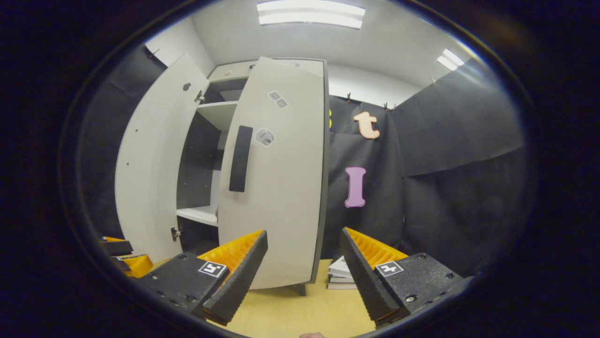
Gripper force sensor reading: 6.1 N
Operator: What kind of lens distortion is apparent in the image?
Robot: Strong fisheye distortion.
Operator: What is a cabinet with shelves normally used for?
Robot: It is normally used for storing and organising items.
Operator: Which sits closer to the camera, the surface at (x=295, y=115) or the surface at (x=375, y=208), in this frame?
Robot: The surface at (x=295, y=115)
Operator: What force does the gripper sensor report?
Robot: 6.1 N
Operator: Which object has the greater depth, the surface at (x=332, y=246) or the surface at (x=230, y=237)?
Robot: The surface at (x=332, y=246)
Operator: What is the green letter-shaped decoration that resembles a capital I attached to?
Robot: It is purple, and on a black backdrop.
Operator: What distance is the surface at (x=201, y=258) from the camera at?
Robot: 0.074 m
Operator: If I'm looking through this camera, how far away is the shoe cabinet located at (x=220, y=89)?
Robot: 0.532 m
